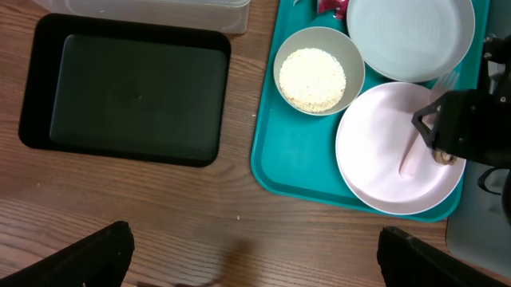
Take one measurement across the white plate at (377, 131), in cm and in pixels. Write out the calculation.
Actual size ≈ 18.4 cm
Edges: (365, 92), (424, 210)
Size in pixels = √((424 − 365)² + (210 − 92)²) = 132 px
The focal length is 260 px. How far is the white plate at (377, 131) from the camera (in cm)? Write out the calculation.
Depth = focal length × actual size / size in pixels = 260 × 18.4 / 132 = 36.2 cm
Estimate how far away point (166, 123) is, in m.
0.383
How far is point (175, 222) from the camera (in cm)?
37.7
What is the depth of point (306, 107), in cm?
36.9
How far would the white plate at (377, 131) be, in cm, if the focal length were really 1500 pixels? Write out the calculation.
Depth = focal length × actual size / size in pixels = 1500 × 18.4 / 132 = 209.1 cm
